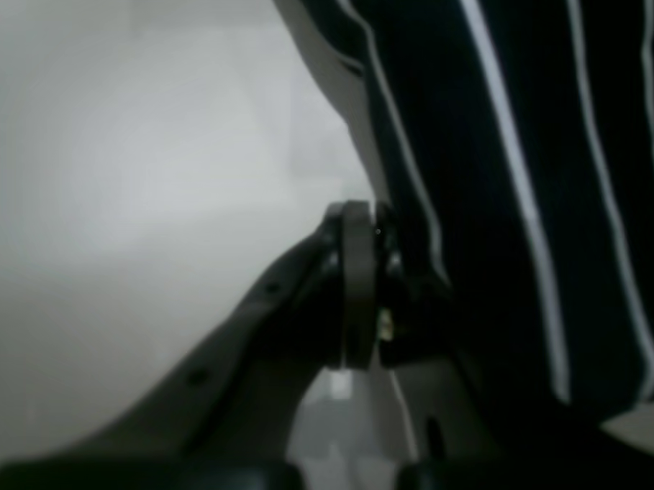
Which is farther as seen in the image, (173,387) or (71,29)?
(71,29)

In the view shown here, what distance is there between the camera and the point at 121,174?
0.134 metres

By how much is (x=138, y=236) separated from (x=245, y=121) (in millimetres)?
53

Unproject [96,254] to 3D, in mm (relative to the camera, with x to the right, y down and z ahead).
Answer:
(-78, 3, 139)

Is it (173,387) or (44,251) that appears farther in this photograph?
(44,251)

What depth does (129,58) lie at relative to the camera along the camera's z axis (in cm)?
12.9

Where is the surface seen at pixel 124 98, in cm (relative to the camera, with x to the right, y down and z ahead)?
(-6.5, -4.7, 13.1)

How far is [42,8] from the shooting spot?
12.8 centimetres

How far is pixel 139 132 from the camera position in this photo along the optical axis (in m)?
0.132

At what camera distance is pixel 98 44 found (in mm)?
129

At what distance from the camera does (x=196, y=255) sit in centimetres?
13.7

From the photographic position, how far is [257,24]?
12.7cm

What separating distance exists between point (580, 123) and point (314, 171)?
90 mm

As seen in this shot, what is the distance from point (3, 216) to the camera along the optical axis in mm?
137

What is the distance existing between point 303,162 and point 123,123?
6.0cm

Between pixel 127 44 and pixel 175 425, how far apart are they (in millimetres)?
123

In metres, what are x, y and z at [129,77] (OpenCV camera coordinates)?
(-0.063, -0.054, 0.130)

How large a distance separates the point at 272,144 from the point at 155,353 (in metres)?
0.084

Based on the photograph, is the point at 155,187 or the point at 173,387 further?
the point at 155,187

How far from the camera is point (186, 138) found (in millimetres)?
132

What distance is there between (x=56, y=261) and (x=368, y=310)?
11.0 centimetres
